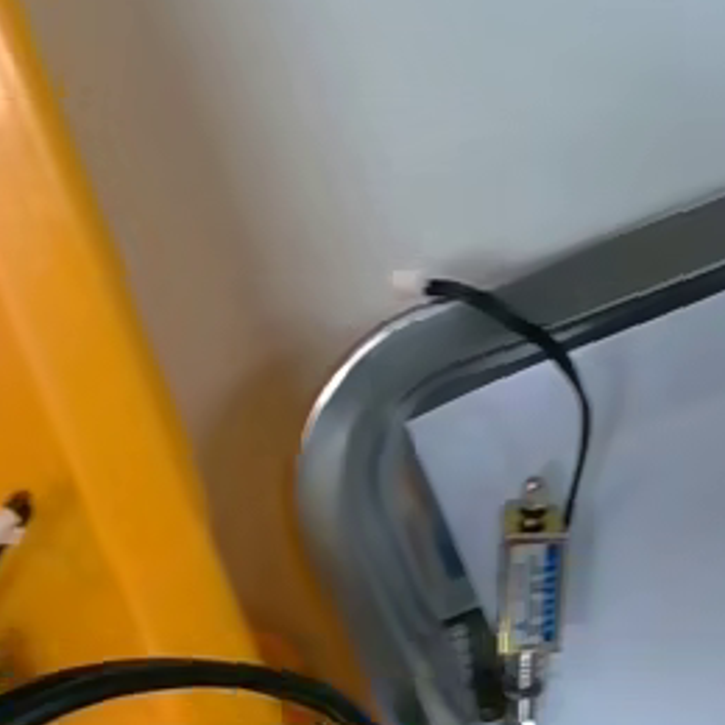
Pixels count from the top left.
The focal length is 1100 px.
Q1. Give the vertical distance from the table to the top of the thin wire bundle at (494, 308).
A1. roughly 0.034 m

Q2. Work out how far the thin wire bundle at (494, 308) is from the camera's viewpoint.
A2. roughly 0.201 m

